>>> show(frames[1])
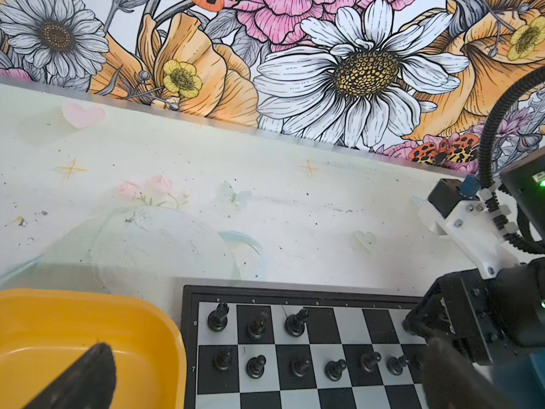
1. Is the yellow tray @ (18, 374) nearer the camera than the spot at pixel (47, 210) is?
yes
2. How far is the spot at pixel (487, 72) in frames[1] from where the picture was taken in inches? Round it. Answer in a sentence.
I'd estimate 21 in.
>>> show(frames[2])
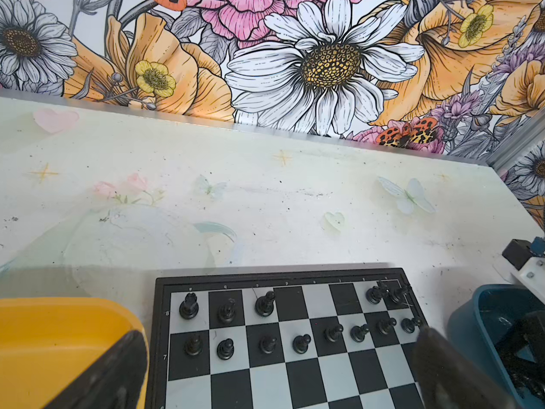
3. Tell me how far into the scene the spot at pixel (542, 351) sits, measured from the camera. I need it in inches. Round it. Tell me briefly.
12 in from the camera.
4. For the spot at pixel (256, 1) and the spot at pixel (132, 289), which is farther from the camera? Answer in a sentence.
My answer is the spot at pixel (256, 1).
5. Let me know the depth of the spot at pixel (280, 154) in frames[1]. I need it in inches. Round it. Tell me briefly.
About 21 in.
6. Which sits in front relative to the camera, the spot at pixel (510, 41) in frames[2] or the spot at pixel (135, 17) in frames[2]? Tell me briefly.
the spot at pixel (135, 17) in frames[2]
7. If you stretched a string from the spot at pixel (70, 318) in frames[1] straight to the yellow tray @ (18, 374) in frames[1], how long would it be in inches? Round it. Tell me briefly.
Somewhere around 2 in.
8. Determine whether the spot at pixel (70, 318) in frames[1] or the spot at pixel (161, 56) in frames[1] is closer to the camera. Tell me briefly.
Should be the spot at pixel (70, 318) in frames[1].
